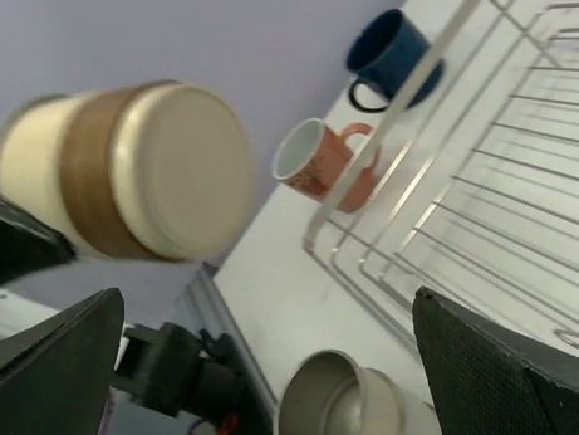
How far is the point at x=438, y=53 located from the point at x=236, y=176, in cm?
31.0 centimeters
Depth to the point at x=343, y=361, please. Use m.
0.327 meters
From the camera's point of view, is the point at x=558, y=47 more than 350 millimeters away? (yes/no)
yes
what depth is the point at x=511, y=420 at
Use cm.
8.7 centimeters
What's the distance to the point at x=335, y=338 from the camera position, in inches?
19.9 inches
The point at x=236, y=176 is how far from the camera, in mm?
190 millimeters
